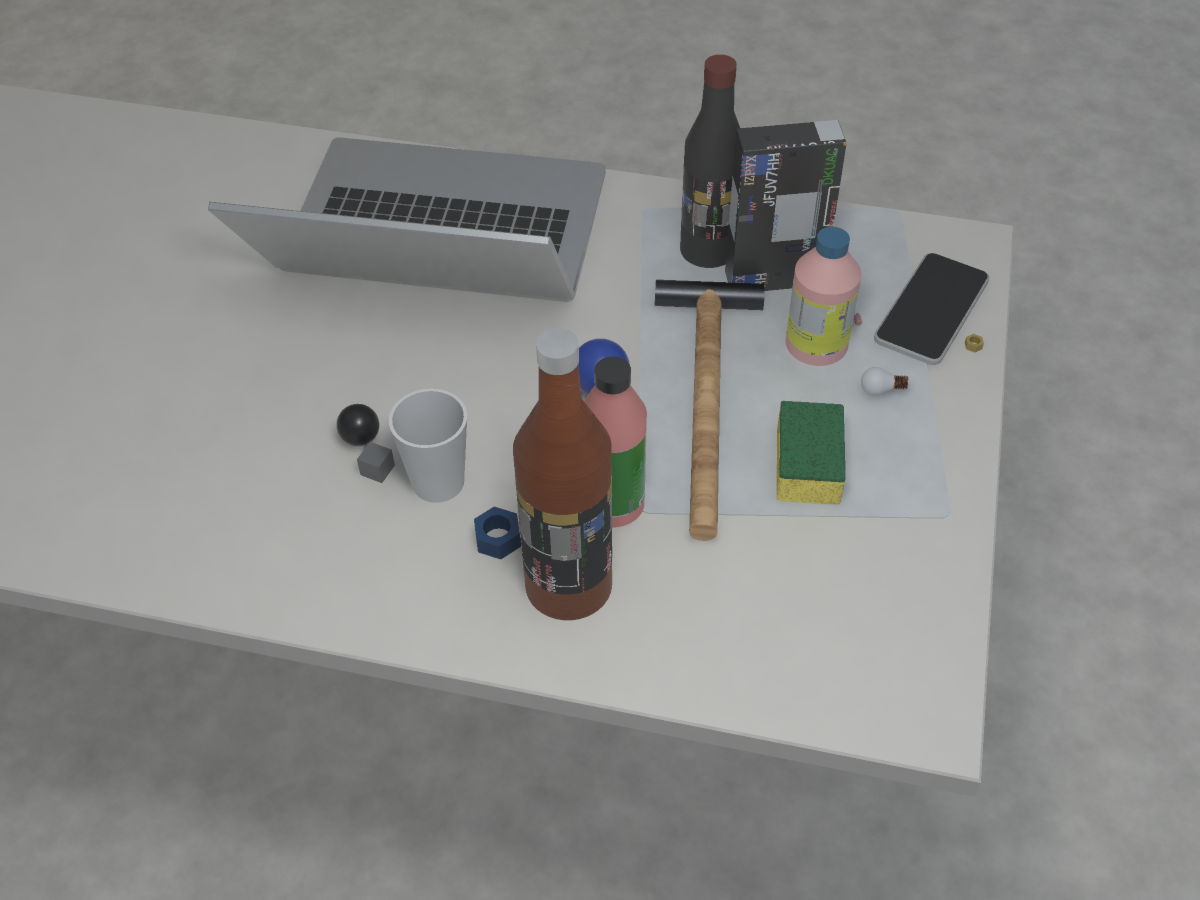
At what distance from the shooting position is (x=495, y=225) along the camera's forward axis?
149.5 cm

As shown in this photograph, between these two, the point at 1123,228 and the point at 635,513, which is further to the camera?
the point at 1123,228

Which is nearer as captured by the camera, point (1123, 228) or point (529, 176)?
point (529, 176)

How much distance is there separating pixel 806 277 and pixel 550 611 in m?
0.398

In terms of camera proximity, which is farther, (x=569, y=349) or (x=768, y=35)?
(x=768, y=35)

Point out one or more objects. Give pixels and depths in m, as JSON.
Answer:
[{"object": "bottle", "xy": [710, 168], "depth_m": 1.364}, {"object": "ball", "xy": [357, 424], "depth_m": 1.288}]

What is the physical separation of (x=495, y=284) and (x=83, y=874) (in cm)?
91.4

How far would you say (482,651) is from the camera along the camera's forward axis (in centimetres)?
117.3

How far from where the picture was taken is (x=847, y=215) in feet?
4.971

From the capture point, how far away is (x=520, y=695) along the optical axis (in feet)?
3.790

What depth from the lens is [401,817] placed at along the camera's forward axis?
5.745 feet

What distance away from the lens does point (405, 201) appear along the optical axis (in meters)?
1.519

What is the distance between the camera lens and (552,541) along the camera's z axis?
1.104 meters

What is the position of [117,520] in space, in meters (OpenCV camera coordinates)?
(-0.436, 0.064, 1.264)

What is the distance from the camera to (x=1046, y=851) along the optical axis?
1715mm

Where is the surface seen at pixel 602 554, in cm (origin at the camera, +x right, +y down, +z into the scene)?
(0.2, 8.5, 114.2)

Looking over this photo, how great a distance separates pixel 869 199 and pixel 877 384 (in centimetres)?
124.0

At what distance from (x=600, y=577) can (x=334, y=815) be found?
2.507ft
